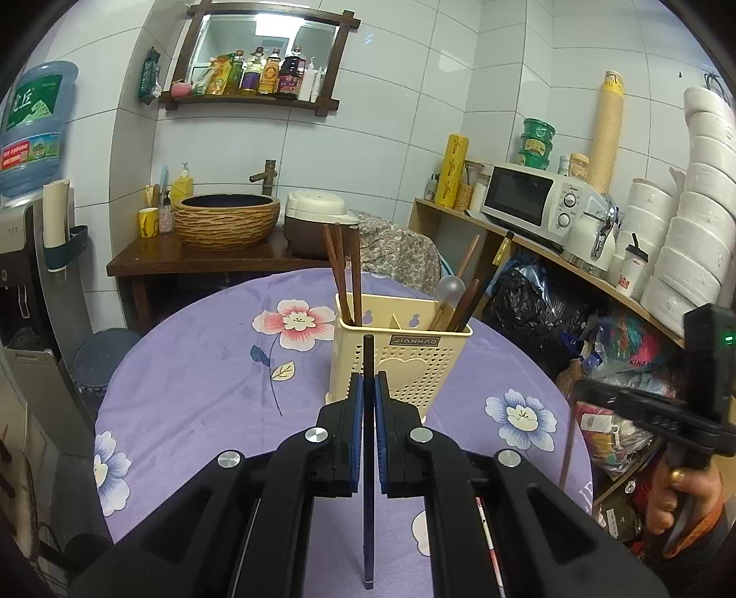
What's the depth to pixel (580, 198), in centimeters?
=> 66.7 centimeters
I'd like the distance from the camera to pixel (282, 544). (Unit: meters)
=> 0.040 meters
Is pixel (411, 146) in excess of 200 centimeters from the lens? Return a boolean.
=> false
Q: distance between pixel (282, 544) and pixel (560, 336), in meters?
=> 0.894 meters
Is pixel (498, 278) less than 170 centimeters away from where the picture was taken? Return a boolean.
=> true
